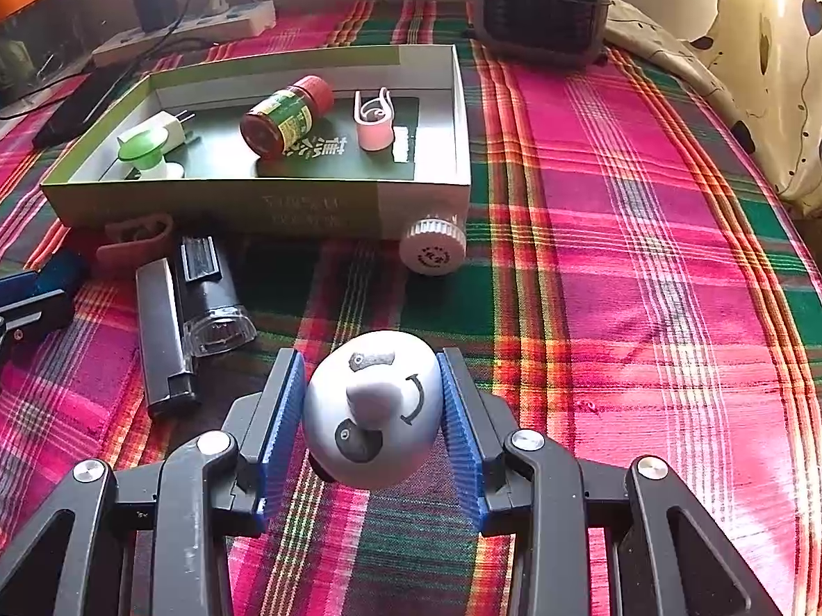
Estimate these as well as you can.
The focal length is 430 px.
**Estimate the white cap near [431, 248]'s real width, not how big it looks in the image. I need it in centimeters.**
2.6 cm

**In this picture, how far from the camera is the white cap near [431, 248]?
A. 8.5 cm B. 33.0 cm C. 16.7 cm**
C

